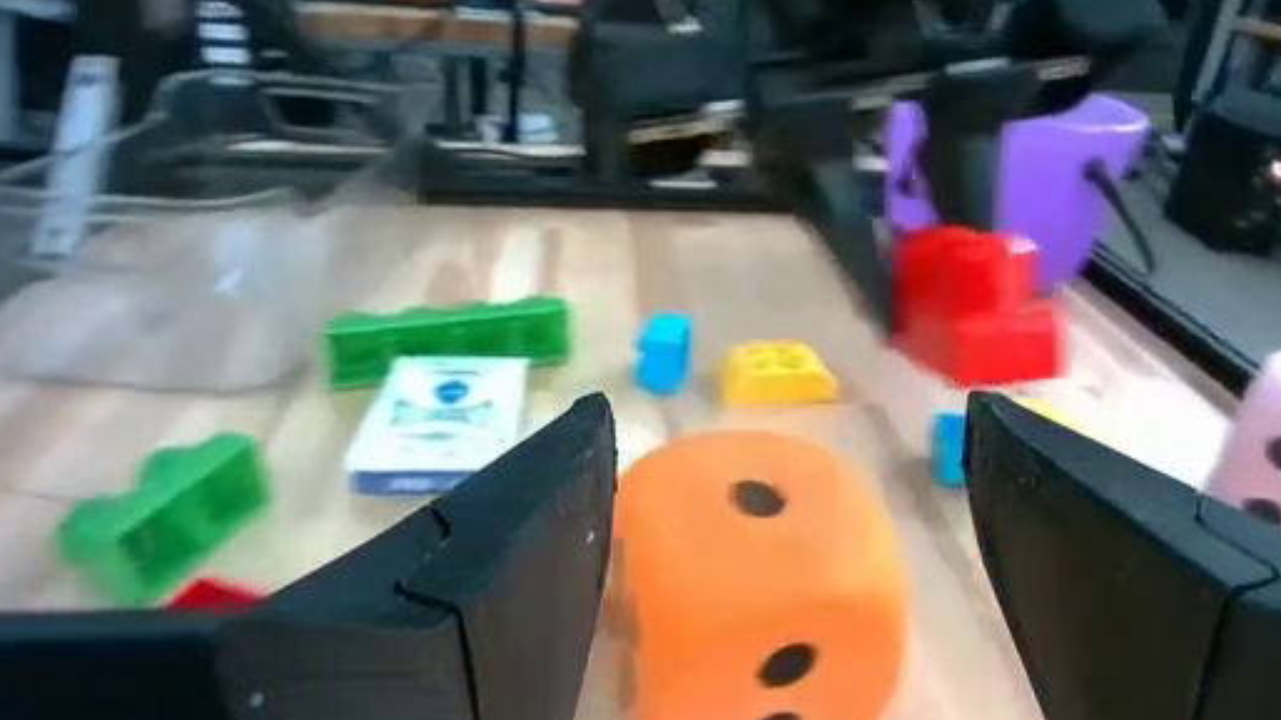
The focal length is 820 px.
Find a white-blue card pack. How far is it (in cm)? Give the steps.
Location: (442, 424)
Endpoints: (362, 426), (519, 426)
Size in pixels = 519 − 362 = 157 px
Real size ≈ 6.9 cm
Depth = focal length × real size ÷ size in pixels = 820 × 6.9 ÷ 157 = 36.0 cm
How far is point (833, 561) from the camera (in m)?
0.227
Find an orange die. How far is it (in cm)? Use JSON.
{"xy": [758, 561], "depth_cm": 22.4}
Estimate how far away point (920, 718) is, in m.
0.274
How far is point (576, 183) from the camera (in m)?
0.689
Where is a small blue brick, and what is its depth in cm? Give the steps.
Location: (669, 330)
Endpoints: (664, 315), (664, 394)
Size in pixels = 394 − 315 = 79 px
Real size ≈ 4.3 cm
Depth = focal length × real size ÷ size in pixels = 820 × 4.3 ÷ 79 = 44.6 cm
